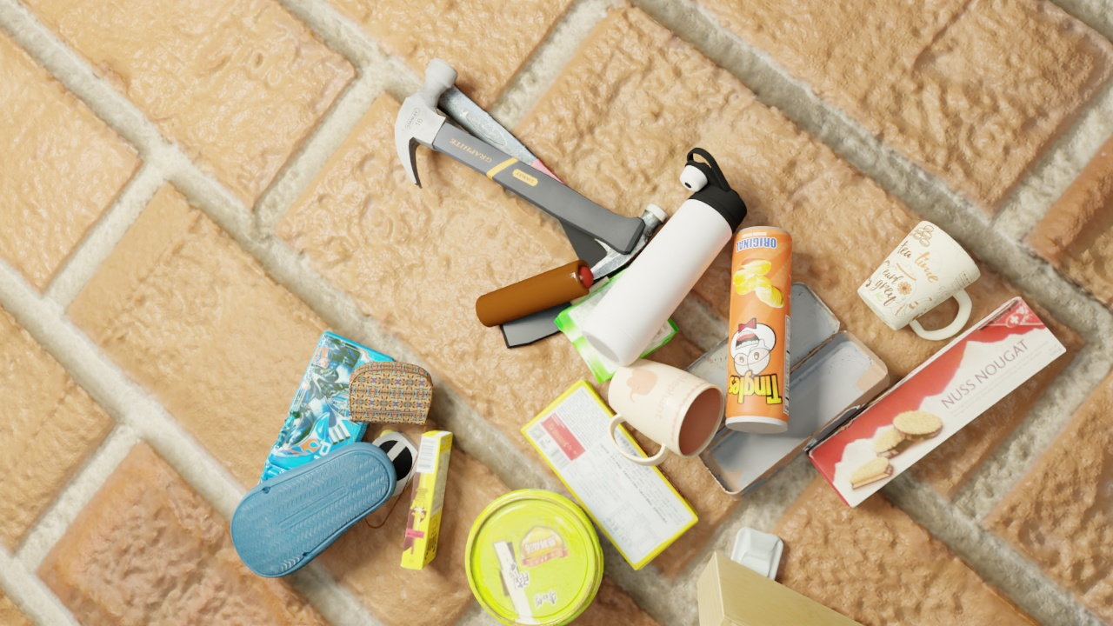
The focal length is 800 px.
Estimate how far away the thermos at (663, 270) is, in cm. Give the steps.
Opposite edges: (721, 170), (604, 356)
Real size across the line of sight ≈ 23.5 cm
Size in the image = √((721 - 604)² + (356 - 170)²) = 220 px
Depth = focal length × real size / size in the image = 800 × 23.5 / 220 = 85.5 cm
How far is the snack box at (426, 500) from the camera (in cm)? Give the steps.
Opposite edges: (438, 430), (417, 570)
Real size across the line of sight ≈ 16.2 cm
Size in the image = √((438 - 417)² + (570 - 430)²) = 142 px
Depth = focal length × real size / size in the image = 800 × 16.2 / 142 = 91.3 cm
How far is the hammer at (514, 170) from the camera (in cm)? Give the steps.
Opposite edges: (424, 82), (633, 250)
Real size across the line of sight ≈ 30.4 cm
Size in the image = √((633 - 424)² + (250 - 82)²) = 268 px
Depth = focal length × real size / size in the image = 800 × 30.4 / 268 = 90.7 cm
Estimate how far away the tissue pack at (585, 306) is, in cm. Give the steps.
Opposite edges: (595, 380), (674, 323)
Real size across the line of sight ≈ 10.8 cm
Size in the image = √((674 - 595)² + (380 - 323)²) = 97 px
Depth = focal length × real size / size in the image = 800 × 10.8 / 97 = 89.1 cm
